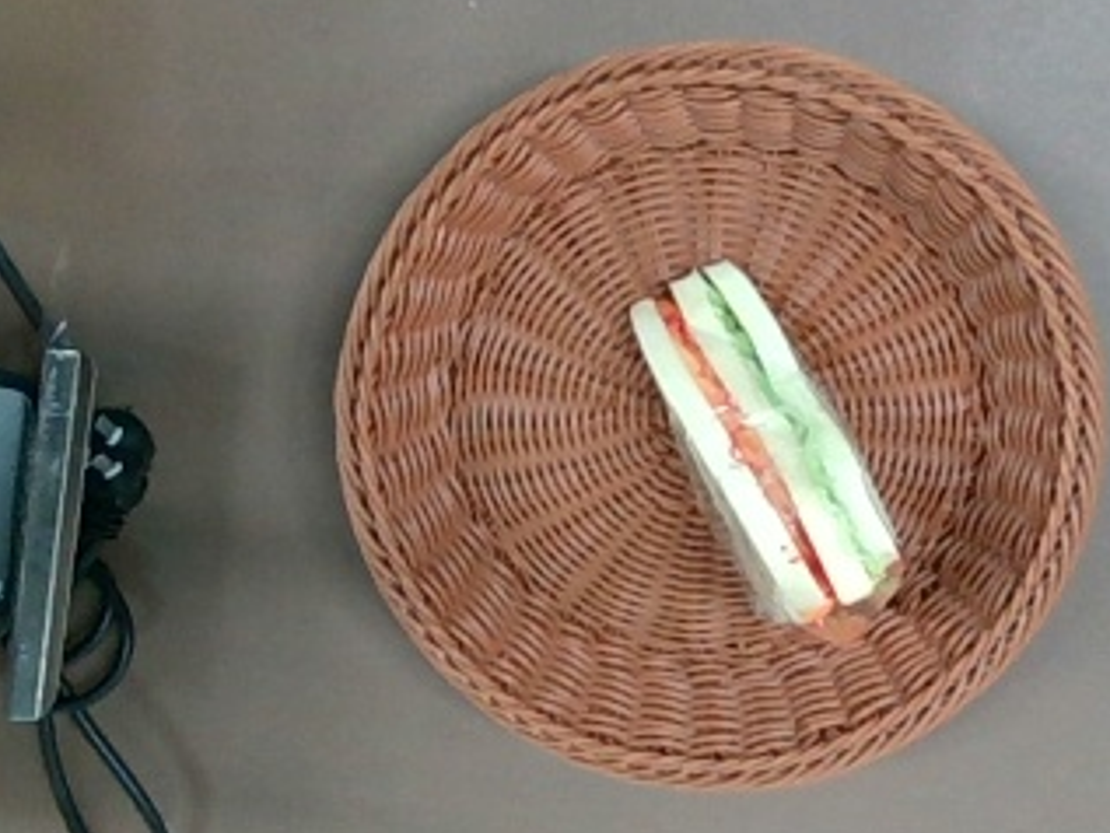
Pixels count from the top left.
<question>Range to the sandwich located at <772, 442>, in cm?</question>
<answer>48.2 cm</answer>
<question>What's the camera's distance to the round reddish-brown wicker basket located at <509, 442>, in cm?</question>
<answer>57.0 cm</answer>
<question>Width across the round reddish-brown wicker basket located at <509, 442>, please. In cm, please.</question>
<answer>29.2 cm</answer>
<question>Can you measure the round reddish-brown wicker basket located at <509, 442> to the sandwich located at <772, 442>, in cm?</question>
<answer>13.3 cm</answer>
